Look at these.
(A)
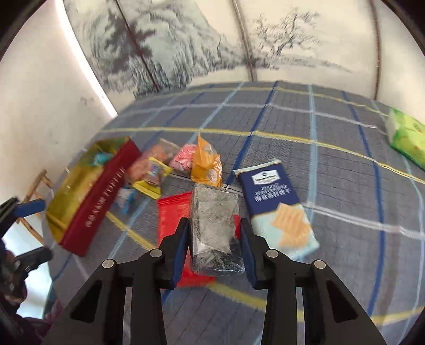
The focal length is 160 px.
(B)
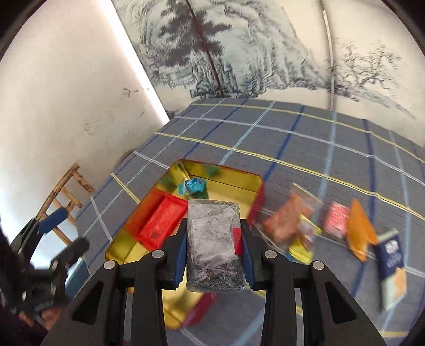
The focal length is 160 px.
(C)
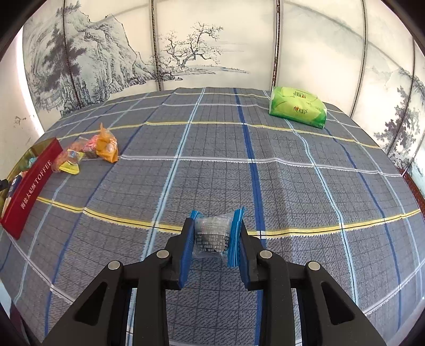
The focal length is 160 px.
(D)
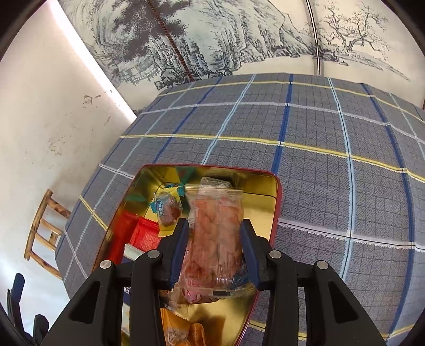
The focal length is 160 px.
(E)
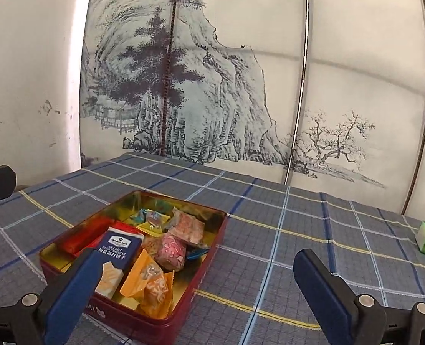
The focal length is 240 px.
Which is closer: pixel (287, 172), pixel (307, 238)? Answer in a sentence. The nearer one is pixel (307, 238).
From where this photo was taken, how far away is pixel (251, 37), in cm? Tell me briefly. Close to 73.3 cm.
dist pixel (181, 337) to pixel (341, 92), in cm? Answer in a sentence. They're about 81.6 cm apart.
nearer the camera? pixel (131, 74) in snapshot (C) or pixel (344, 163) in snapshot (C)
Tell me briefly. pixel (344, 163) in snapshot (C)
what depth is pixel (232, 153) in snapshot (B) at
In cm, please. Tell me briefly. Roughly 35.7 cm.
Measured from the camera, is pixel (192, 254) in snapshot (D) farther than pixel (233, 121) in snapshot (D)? nope
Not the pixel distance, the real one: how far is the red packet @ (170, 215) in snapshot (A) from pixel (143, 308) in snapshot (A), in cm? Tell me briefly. roughly 14.1 cm
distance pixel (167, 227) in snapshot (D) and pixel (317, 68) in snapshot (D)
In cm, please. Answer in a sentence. It's about 60.8 cm.
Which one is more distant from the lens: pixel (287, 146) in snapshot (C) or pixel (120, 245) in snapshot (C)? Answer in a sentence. Pixel (287, 146) in snapshot (C) is the more distant one.
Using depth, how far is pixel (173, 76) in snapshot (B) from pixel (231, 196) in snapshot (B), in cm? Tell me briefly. Roughly 79.8 cm.
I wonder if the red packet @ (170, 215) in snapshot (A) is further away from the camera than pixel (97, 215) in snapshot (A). nope
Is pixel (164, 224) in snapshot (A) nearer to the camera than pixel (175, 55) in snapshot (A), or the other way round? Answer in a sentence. Pixel (164, 224) in snapshot (A) is in front.
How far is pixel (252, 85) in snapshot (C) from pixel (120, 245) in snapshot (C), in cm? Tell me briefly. Roughly 69.9 cm in a straight line.
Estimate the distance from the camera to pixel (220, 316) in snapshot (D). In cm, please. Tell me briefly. Somewhere near 12.0 cm.
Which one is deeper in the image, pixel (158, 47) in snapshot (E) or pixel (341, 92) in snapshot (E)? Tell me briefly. Pixel (158, 47) in snapshot (E), by depth.
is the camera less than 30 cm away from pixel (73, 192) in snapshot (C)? yep
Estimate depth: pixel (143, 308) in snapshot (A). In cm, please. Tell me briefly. 4.2 cm or so.
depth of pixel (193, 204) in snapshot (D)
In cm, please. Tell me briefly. About 12.3 cm from the camera.
